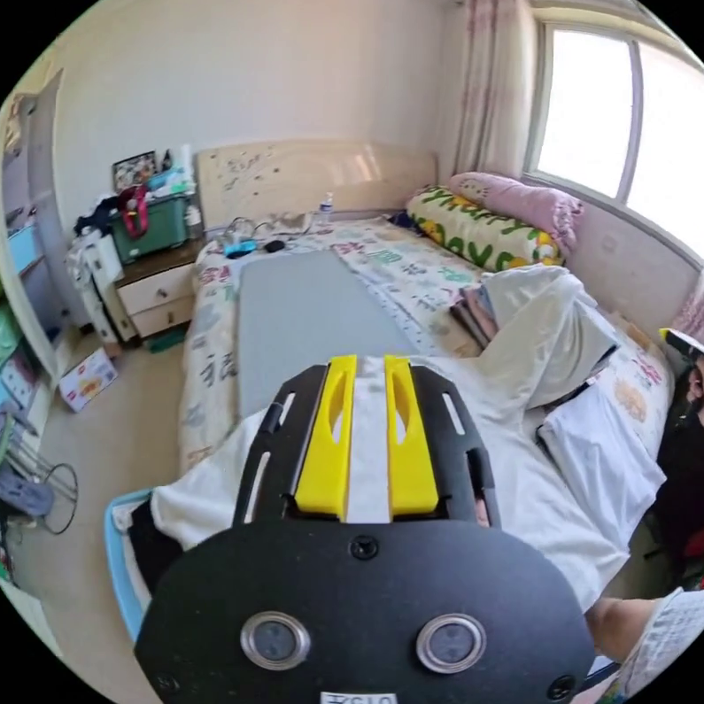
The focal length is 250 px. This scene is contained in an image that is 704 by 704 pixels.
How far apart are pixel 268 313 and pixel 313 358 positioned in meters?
0.241

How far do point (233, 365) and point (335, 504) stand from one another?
0.568 metres

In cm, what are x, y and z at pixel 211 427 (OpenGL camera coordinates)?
(-27.5, -14.4, -42.9)

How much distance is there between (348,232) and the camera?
1.339 meters

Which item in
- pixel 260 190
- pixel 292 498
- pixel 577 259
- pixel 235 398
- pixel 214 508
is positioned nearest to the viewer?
pixel 292 498

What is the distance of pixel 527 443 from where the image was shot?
1.205 ft

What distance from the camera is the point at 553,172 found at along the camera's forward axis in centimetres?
101.6

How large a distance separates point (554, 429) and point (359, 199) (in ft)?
6.068

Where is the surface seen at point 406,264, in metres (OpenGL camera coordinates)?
(0.229, 0.373, -0.999)

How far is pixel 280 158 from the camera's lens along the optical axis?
128.9cm

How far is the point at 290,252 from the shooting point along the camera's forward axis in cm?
109.1

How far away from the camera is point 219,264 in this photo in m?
1.005

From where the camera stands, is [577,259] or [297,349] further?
[577,259]

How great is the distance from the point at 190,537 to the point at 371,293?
2.475 feet

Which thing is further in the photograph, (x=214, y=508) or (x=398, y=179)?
(x=398, y=179)

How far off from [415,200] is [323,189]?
64.3 cm

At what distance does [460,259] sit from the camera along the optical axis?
3.540 feet

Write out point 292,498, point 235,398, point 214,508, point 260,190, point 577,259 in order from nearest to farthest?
point 292,498 < point 214,508 < point 235,398 < point 577,259 < point 260,190

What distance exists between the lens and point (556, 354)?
1.372ft

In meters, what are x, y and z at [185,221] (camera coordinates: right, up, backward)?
(-0.972, 0.741, -1.139)

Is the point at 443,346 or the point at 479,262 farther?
the point at 479,262

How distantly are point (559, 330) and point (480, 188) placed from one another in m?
1.092

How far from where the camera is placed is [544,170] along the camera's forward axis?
41.94 inches
